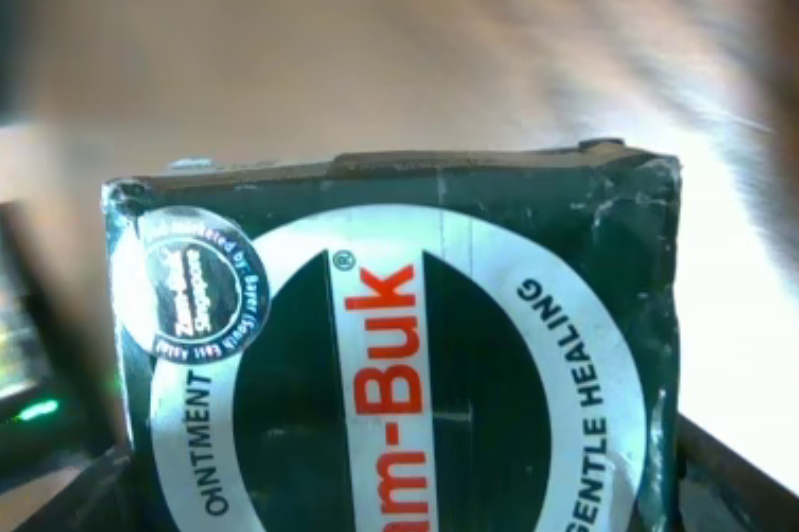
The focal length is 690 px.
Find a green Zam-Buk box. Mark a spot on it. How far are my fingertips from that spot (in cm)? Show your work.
Where the fingertips would meet: at (377, 470), depth: about 9.5 cm
Green Zam-Buk box: at (397, 327), depth: about 7.1 cm
Forward = object depth - fingertip depth = 7.1 - 9.5 = -2.4 cm
Right of the fingertips: about 0.2 cm
Down from the fingertips: about -2.4 cm
Distance = sqrt(forward^2 + right^2 + down^2) = sqrt((-2.4)^2 + 0.2^2 + (-2.4)^2) = 3.4 cm
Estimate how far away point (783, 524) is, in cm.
6.2
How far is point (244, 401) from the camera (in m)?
0.073
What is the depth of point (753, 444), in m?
0.126
